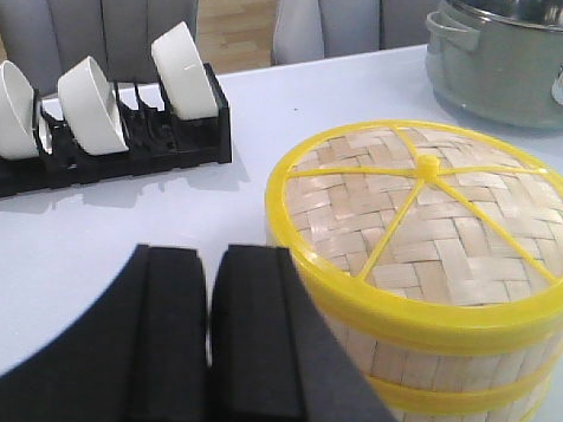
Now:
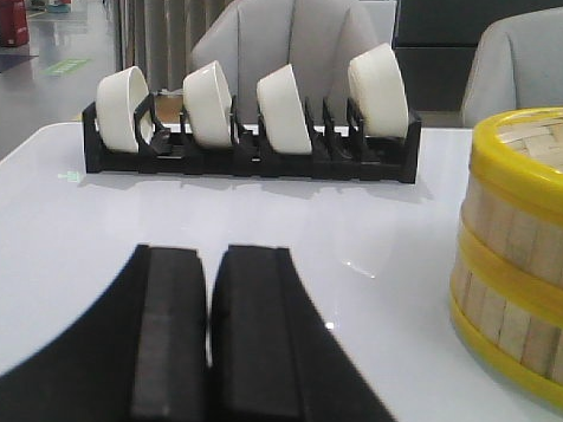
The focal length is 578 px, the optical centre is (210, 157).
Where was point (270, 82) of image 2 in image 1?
[70, 81]
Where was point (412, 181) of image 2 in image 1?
[229, 159]
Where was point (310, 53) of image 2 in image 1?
out of view
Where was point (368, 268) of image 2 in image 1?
hidden
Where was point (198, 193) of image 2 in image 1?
[14, 223]
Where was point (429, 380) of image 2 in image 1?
out of view
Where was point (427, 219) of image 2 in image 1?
[244, 212]
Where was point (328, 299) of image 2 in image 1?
hidden
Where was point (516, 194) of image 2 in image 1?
hidden
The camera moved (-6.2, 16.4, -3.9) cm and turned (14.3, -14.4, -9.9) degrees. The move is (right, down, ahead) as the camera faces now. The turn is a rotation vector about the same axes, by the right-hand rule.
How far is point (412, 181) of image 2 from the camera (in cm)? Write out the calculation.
In image 1: (229, 159)
Lens distortion: small
Without the rotation = (229, 159) rotated by (-14.3, 14.4, 9.9) degrees = (368, 327)
Parallax in y = 327 − 181 = 146 px
Pixels from centre = 327 − 157 = 170 px
Depth = (focal length × move down − pixels from centre × move ahead) / parallax = (578 × 16.4 − 170 × (-3.9)) / 146 = (9479.2 − (-663)) / 146 = 10142.2 / 146 = 69.5 cm
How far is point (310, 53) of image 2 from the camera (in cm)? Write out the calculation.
In image 1: out of view, so can't triangulate
Depth ≈ 153.2 cm
